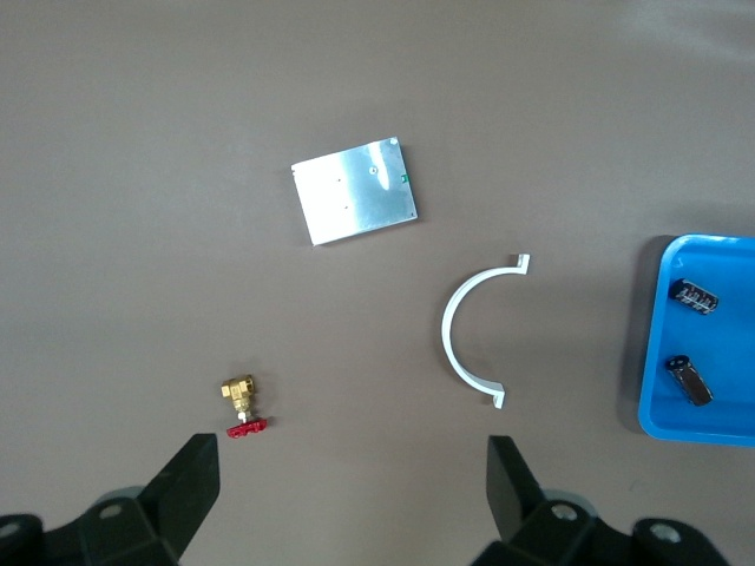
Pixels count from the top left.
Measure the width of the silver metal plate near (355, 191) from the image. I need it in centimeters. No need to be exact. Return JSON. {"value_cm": 13}
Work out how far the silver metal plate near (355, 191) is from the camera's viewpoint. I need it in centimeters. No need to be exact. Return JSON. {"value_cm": 54}
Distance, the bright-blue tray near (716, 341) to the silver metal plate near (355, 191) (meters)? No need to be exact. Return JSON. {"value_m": 0.51}
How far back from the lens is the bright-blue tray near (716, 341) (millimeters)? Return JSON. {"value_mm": 594}
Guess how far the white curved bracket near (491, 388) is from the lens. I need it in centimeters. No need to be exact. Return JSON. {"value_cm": 58}
